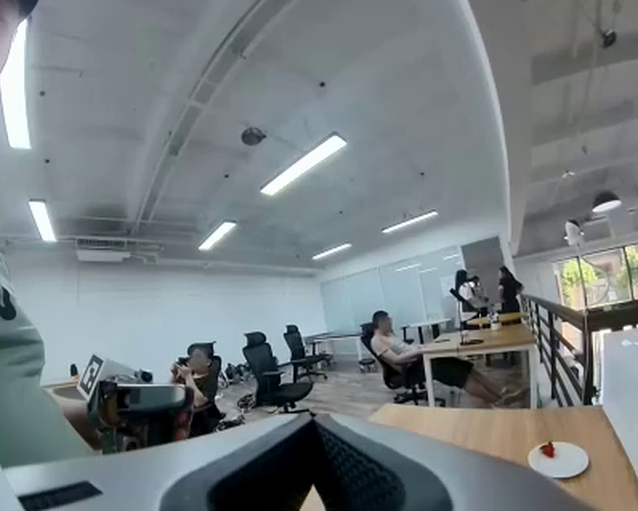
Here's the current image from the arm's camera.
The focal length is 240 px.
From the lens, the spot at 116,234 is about 3.72 m away.
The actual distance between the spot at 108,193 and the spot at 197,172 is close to 1.42 m.
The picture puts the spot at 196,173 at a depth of 3.46 m.
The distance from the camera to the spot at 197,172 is 3.43 m.
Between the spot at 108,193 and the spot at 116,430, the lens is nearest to the spot at 116,430.
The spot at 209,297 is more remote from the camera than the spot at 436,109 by 2.27 m.
